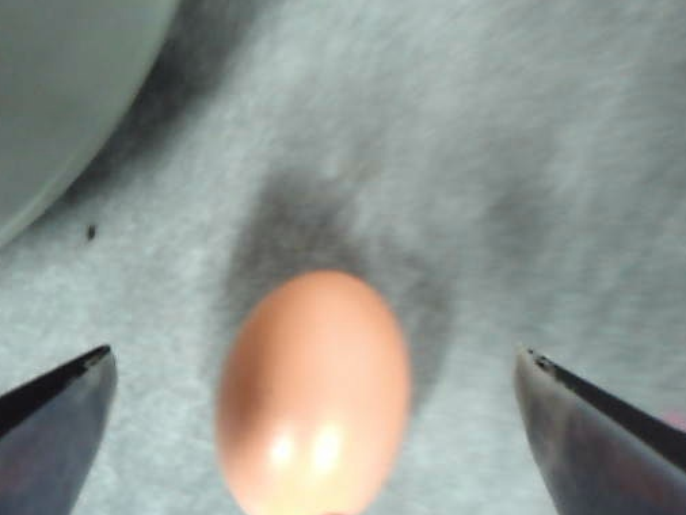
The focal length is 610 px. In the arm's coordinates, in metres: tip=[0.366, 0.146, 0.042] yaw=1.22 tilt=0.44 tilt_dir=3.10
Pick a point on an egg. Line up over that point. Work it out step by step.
Egg: at (313, 385)
Going straight down, the gripper lands at: (326, 362)
Offset right in the image ≈ -0.002 m
Offset up in the image ≈ -0.004 m
Image right, in the arm's axes = (cos(yaw), sin(yaw)) = (cos(1.22), sin(1.22)) = (0.344, 0.939)
Image up, in the arm's axes = (-sin(yaw), cos(yaw)) = (-0.939, 0.344)
Move = offset right * image right + offset up * image up = -0.002 * (0.344, 0.939) + (-0.004) * (-0.939, 0.344) = (0.003, -0.003) m
Target = tip + move = (0.366, 0.146) + (0.003, -0.003) = (0.369, 0.143) m
Length of the move = sqrt(0.003^2 + (-0.003)^2) = 0.004 m
Lined up already (within 0.02 m)? 0.004 < 0.02, so yes
